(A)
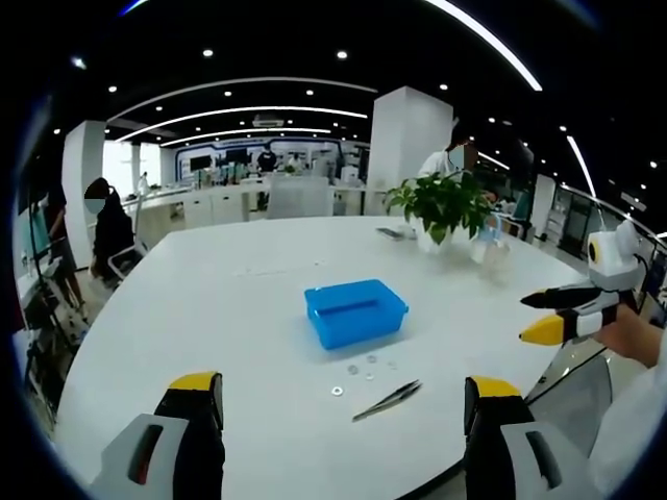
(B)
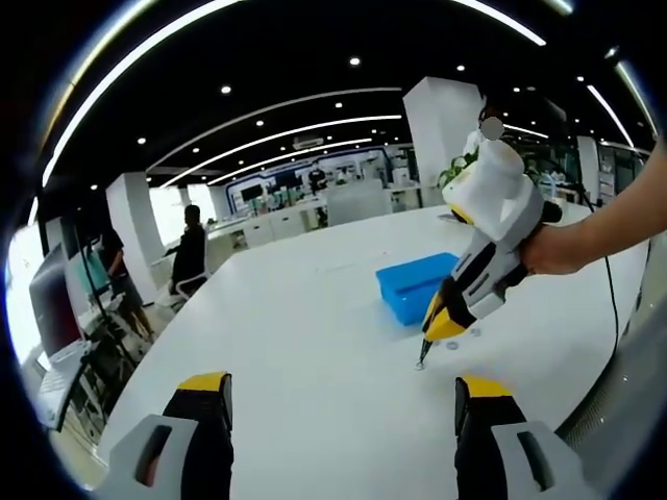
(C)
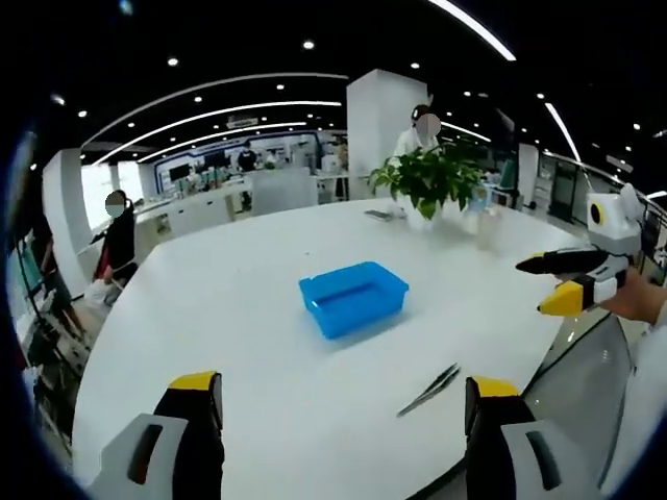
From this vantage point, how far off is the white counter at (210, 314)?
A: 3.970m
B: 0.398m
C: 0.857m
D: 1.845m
B
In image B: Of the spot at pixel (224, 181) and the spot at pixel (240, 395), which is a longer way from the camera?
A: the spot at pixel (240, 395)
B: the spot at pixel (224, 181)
B
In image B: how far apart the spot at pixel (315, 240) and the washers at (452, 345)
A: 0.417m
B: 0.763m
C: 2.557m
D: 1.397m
B
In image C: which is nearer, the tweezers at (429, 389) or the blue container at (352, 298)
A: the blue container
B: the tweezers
B
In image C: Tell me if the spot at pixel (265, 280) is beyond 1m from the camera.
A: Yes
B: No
B
